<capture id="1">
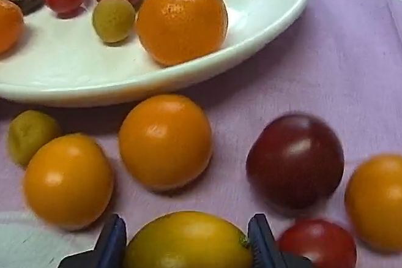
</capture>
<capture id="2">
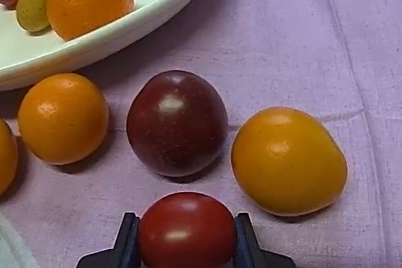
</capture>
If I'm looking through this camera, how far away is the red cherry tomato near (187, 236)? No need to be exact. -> 11 centimetres
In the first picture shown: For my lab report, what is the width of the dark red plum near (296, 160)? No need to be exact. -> 4 centimetres
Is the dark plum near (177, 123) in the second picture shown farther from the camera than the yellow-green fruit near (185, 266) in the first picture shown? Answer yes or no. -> yes
